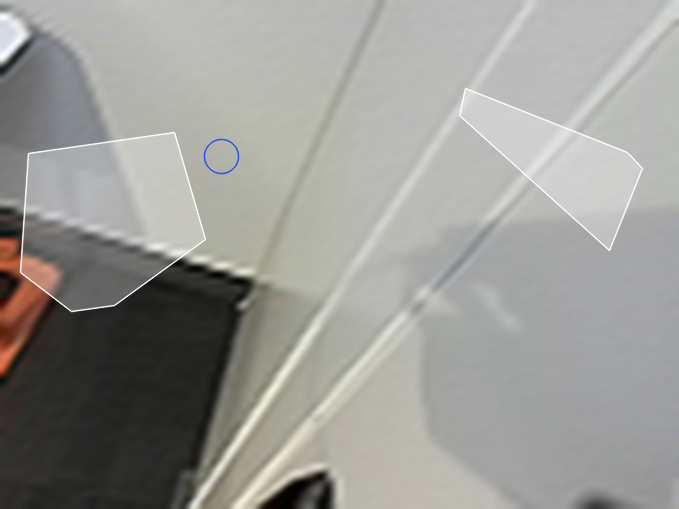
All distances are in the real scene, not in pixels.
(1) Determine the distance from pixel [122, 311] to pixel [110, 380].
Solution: About 0.18 m
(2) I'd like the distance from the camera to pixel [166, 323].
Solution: About 1.41 m
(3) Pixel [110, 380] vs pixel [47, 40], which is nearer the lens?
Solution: Pixel [47, 40]
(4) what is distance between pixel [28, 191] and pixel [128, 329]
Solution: About 0.36 m
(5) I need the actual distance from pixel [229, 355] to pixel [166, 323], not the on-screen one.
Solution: About 0.17 m
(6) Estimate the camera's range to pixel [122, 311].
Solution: About 1.39 m
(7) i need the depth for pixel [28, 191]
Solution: About 1.28 m
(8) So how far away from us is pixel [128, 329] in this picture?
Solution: About 1.36 m
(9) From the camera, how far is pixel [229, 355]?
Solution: About 1.42 m
